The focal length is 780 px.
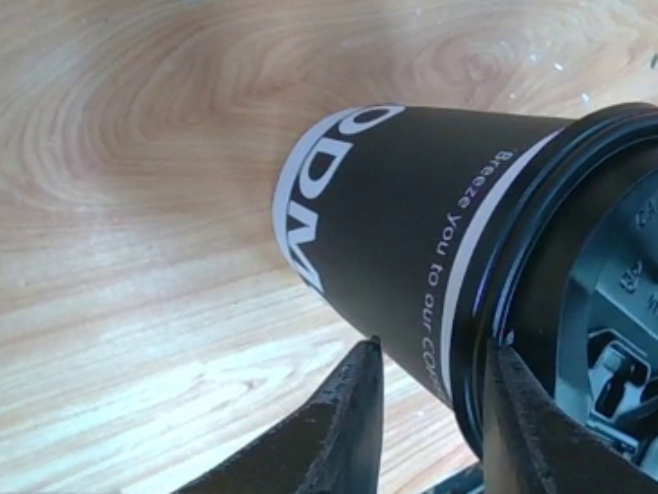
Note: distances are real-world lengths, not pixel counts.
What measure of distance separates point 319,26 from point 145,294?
9.2 cm

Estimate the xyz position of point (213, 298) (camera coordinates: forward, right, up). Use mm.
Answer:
(238, -33, -15)

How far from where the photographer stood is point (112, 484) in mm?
238

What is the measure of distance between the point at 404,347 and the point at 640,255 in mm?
55

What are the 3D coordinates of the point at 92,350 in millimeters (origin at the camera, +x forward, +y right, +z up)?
(223, -64, -28)

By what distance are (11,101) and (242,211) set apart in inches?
2.65

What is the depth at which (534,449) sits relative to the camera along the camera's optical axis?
0.292 feet

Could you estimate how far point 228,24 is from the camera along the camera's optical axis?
21.7 cm

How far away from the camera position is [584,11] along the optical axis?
28.6cm

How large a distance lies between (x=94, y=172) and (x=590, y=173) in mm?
127

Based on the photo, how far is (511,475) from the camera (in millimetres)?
85

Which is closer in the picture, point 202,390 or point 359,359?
point 359,359

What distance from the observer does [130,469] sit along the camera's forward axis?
240mm

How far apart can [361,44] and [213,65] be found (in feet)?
0.16

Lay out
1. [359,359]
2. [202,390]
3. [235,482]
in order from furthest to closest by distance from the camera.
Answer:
[202,390], [359,359], [235,482]

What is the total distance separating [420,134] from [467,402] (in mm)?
71

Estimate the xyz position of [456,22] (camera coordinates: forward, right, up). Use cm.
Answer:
(25.6, 4.3, 7.4)

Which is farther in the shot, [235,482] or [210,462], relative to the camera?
[210,462]

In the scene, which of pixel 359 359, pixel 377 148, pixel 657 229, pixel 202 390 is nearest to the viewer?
pixel 359 359

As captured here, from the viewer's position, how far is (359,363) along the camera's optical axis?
4.98 inches

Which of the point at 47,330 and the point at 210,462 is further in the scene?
the point at 210,462

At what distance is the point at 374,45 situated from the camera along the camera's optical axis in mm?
242

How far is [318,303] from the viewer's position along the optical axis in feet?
0.85
